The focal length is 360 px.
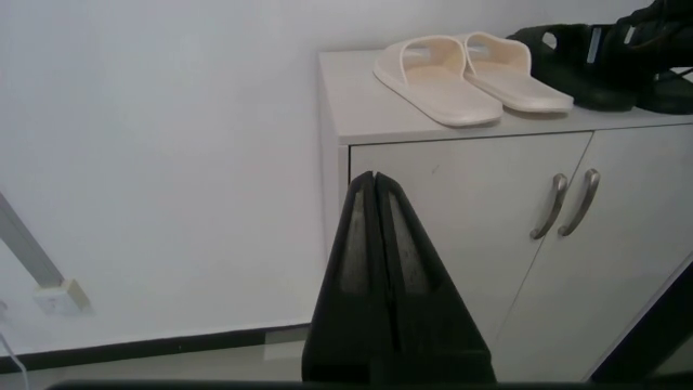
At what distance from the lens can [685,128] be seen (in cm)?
33.1

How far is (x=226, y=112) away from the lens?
1.684ft

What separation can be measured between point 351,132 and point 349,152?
17 millimetres

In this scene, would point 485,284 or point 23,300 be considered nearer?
point 485,284

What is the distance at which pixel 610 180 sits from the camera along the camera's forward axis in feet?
1.15

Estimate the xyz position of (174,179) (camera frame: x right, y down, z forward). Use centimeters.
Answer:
(-27.0, -3.2, 56.0)

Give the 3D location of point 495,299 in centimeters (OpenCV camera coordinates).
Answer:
(19.3, 12.8, 44.7)

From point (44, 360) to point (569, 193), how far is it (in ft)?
3.35

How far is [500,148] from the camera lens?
0.30 m

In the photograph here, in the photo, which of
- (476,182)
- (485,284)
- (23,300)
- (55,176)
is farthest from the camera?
(23,300)

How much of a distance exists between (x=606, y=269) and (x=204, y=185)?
0.59 meters

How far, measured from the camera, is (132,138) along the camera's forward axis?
51.5 cm

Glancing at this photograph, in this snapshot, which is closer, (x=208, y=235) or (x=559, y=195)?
(x=559, y=195)

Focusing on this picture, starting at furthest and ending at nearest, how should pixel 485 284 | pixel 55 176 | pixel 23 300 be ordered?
pixel 23 300, pixel 55 176, pixel 485 284

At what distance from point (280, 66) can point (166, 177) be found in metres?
0.25

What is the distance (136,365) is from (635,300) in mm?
958

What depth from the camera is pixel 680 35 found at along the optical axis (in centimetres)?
28.7

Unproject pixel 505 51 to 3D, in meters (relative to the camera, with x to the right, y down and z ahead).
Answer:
(0.169, -0.155, 0.366)

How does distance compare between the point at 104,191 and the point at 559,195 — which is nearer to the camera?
the point at 559,195

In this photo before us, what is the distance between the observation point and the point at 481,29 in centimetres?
50.4

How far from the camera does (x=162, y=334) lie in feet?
2.51

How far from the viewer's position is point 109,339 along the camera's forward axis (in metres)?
0.75

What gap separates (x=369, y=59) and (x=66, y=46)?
0.38 m
